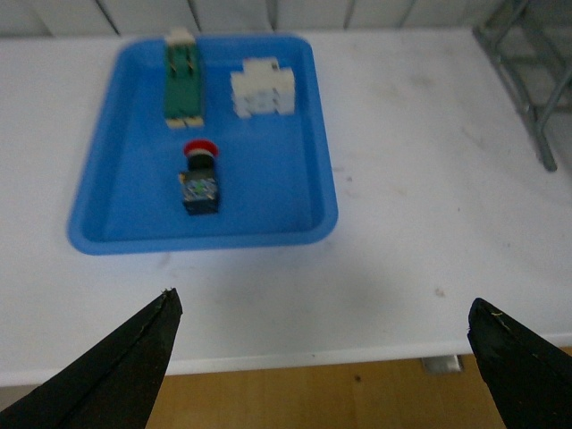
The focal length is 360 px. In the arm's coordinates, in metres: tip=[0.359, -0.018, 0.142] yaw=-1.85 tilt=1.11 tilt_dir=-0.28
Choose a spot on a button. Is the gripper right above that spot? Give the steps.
Button: pixel (200, 179)
Spot straight below the gripper: (291, 399)
Gap right in the picture ≈ -0.090 m
Gap up in the picture ≈ 0.187 m
Picture right, in the arm's axes = (cos(yaw), sin(yaw)) = (cos(-1.85), sin(-1.85)) = (-0.276, -0.961)
Picture up, in the arm's axes = (-sin(yaw), cos(yaw)) = (0.961, -0.276)
Move = gap right × picture right + gap up × picture up = -0.090 × (-0.276, -0.961) + 0.187 × (0.961, -0.276) = (0.205, 0.035) m
Goal = tip + move = (0.359, -0.018) + (0.205, 0.035) = (0.564, 0.017) m
Length of the move = √(0.205² + 0.035²) = 0.208 m
Lined up (within 0.02 m)? 0.208 ≥ 0.02, so no
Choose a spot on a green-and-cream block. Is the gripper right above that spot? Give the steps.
Green-and-cream block: pixel (182, 81)
Spot straight below the gripper: (291, 399)
Gap right in the picture ≈ -0.131 m
Gap up in the picture ≈ 0.334 m
Picture right, in the arm's axes = (cos(yaw), sin(yaw)) = (cos(-1.85), sin(-1.85)) = (-0.276, -0.961)
Picture up, in the arm's axes = (-sin(yaw), cos(yaw)) = (0.961, -0.276)
Move = gap right × picture right + gap up × picture up = -0.131 × (-0.276, -0.961) + 0.334 × (0.961, -0.276) = (0.357, 0.034) m
Goal = tip + move = (0.359, -0.018) + (0.357, 0.034) = (0.716, 0.016) m
Length of the move = √(0.357² + 0.034²) = 0.359 m
Lined up (within 0.02 m)? 0.359 ≥ 0.02, so no
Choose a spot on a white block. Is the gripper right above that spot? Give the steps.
White block: pixel (263, 88)
Spot straight below the gripper: (291, 399)
Gap right in the picture ≈ -0.035 m
Gap up in the picture ≈ 0.317 m
Picture right, in the arm's axes = (cos(yaw), sin(yaw)) = (cos(-1.85), sin(-1.85)) = (-0.276, -0.961)
Picture up, in the arm's axes = (-sin(yaw), cos(yaw)) = (0.961, -0.276)
Move = gap right × picture right + gap up × picture up = -0.035 × (-0.276, -0.961) + 0.317 × (0.961, -0.276) = (0.314, -0.054) m
Goal = tip + move = (0.359, -0.018) + (0.314, -0.054) = (0.673, -0.072) m
Length of the move = √(0.314² + (-0.054)²) = 0.319 m
Lined up (within 0.02 m)? 0.319 ≥ 0.02, so no
